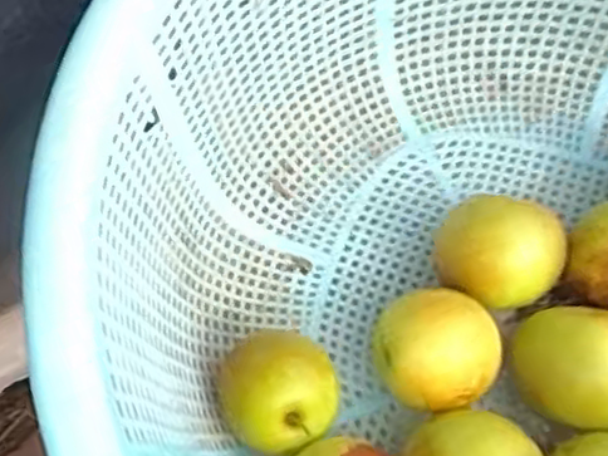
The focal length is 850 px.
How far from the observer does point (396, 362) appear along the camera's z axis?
23.9 centimetres

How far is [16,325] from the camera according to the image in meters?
0.396

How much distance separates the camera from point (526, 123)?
0.303 metres

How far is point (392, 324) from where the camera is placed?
9.58 inches

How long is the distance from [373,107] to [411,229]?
0.045 metres

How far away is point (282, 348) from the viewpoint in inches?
9.06

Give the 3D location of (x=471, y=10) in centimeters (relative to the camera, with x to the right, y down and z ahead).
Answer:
(5.2, -7.0, 29.6)

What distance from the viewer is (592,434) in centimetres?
23.6

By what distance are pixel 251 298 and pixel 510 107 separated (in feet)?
0.363

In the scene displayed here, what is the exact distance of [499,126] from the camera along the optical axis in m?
0.301

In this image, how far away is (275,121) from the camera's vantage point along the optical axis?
0.276 metres

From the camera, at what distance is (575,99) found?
1.008 feet

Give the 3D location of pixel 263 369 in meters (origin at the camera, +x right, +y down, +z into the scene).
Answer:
(-0.012, 0.038, 0.228)

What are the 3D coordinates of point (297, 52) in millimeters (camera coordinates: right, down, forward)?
(-4, -54, 268)
